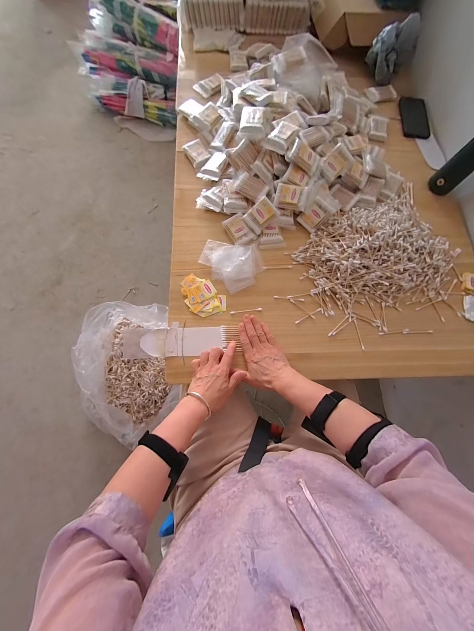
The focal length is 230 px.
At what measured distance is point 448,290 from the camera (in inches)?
20.39

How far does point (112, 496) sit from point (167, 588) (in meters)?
0.12

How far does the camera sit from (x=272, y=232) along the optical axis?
0.56 m

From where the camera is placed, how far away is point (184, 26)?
0.77 m

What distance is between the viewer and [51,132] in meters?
1.32

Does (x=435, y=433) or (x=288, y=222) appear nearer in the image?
(x=288, y=222)

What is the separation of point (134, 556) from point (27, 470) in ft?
3.39

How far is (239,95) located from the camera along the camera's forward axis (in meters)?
0.59

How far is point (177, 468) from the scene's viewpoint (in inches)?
13.56

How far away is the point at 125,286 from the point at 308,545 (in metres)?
1.08

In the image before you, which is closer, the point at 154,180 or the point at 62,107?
the point at 154,180

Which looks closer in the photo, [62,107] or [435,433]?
[435,433]

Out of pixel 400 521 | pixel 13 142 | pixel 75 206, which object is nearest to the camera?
pixel 400 521

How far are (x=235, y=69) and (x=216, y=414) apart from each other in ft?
3.25

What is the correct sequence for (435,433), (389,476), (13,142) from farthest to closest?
(13,142) → (435,433) → (389,476)

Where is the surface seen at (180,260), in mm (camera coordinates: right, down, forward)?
(-133, -129, 545)

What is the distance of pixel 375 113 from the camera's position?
2.200ft

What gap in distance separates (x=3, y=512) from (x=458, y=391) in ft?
5.19

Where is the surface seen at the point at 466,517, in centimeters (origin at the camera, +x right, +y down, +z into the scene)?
(20.5, 18.0, 20.8)

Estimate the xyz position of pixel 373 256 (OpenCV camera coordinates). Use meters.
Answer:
(0.310, -0.135, 0.529)

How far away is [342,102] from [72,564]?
3.168 ft

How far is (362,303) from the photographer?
52.7 centimetres

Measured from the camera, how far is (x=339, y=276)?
53.2 cm
